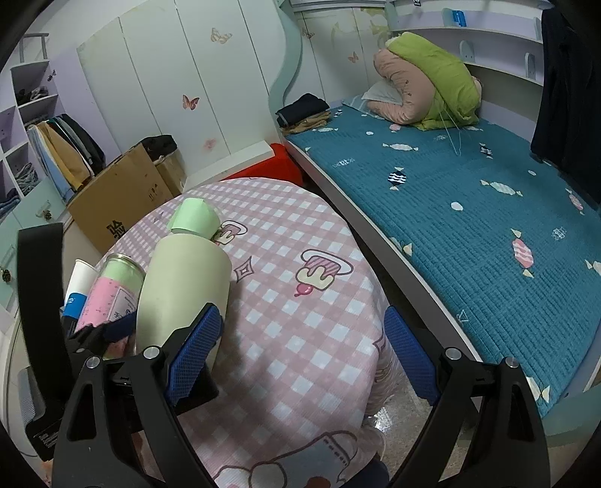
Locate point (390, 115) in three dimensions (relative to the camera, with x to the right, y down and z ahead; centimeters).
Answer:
(52.2, -74.5, 111.9)

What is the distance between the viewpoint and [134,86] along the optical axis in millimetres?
972

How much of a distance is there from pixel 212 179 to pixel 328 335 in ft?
4.502

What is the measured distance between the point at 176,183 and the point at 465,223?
58.34 inches

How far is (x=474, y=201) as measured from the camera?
1.865 ft

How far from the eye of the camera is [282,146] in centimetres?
152.5

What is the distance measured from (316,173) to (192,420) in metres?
1.039

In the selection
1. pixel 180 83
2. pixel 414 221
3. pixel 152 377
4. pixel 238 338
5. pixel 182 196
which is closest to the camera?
pixel 152 377

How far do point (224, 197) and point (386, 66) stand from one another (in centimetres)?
129.9

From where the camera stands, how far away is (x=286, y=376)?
5.88 inches

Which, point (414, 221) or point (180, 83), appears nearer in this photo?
point (414, 221)

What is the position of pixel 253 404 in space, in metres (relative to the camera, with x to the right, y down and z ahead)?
(-0.034, 0.118, 0.138)

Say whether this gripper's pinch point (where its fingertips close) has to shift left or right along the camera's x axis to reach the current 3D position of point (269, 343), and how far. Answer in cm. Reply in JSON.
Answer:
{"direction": "left", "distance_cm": 2.6}

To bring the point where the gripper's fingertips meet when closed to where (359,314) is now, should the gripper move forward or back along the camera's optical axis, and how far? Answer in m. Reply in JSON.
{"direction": "forward", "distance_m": 0.040}

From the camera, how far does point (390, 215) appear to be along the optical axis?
0.637 metres

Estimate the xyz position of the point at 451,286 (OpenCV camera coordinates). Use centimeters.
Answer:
(33.1, 9.4, 42.3)

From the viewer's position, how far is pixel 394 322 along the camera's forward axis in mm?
102

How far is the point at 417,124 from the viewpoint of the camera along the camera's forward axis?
102.8cm

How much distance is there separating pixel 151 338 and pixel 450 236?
2.080ft

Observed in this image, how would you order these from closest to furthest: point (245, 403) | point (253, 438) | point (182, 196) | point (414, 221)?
point (253, 438) < point (245, 403) < point (182, 196) < point (414, 221)

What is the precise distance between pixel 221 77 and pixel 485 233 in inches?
64.63

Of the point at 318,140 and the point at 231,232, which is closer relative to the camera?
the point at 231,232

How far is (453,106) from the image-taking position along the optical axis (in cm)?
84.1

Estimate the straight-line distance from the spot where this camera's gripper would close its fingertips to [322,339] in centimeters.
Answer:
5.2

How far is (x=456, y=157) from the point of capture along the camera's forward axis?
0.755 m

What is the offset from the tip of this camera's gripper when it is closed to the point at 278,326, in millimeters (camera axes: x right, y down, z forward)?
(-19, 32, 52)

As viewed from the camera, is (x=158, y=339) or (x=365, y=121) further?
(x=365, y=121)
